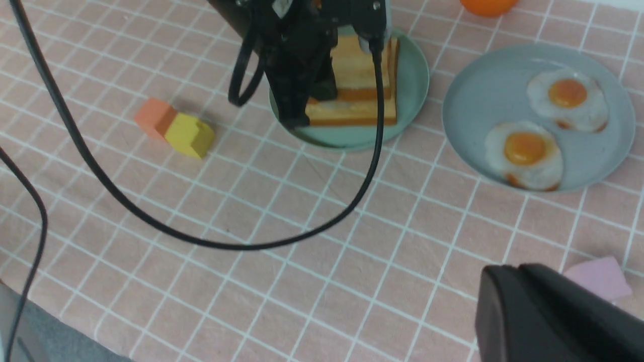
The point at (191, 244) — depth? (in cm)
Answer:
48.6cm
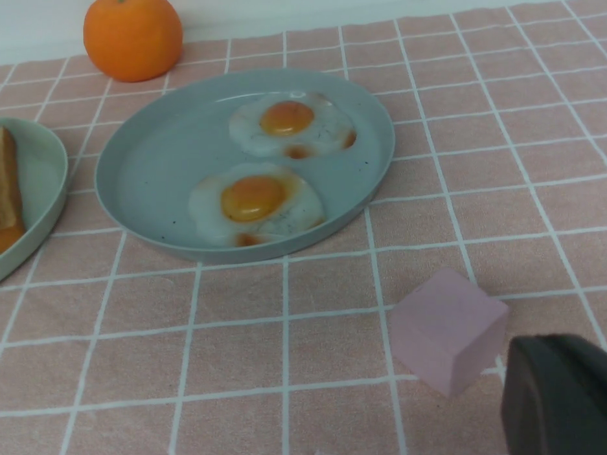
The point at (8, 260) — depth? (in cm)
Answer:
32.0cm
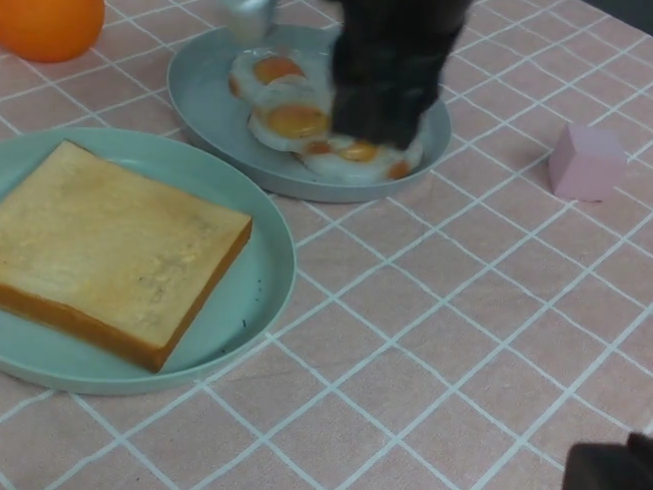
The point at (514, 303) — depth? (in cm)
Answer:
51.6cm
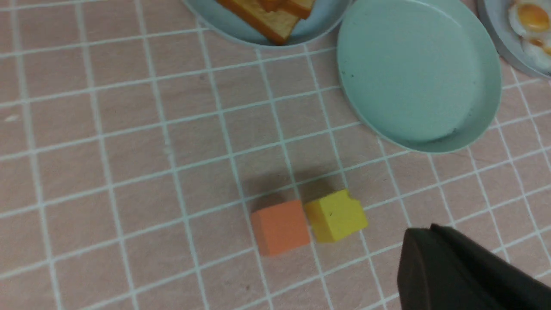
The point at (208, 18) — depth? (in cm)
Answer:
34.2cm
